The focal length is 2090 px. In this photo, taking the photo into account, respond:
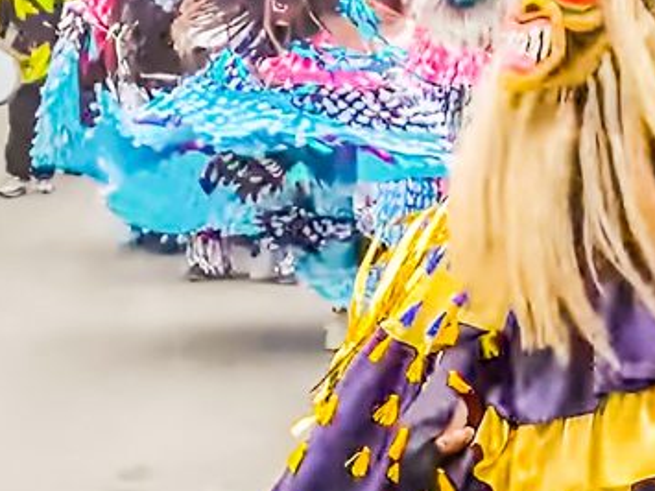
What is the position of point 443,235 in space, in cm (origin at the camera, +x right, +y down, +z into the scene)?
(19, -2, 349)

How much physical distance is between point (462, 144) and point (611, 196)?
1.01 feet

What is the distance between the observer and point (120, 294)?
39.5 ft

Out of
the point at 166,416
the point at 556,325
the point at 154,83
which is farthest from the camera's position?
the point at 154,83

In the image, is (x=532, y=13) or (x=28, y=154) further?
(x=28, y=154)

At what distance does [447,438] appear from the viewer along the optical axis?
3.32m

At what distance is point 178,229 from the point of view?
10.6 meters

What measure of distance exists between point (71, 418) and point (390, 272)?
17.6 feet

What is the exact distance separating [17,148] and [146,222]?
642cm

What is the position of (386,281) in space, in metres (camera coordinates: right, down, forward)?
(0.10, 0.06, 3.59)

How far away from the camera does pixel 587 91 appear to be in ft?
10.8

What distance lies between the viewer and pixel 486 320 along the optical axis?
3309 millimetres

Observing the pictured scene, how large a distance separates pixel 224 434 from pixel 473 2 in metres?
2.91

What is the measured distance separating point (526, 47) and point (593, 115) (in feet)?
0.50

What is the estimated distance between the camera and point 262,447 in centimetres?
801

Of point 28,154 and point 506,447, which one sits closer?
point 506,447

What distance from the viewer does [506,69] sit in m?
3.34

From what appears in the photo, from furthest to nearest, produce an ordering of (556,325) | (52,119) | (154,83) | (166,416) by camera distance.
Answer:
(52,119)
(154,83)
(166,416)
(556,325)

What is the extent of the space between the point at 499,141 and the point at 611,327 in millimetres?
356

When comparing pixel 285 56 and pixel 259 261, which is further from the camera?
pixel 259 261

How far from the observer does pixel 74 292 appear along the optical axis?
12107 millimetres

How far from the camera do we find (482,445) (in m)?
3.32

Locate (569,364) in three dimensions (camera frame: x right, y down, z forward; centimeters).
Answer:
(38, 18, 324)
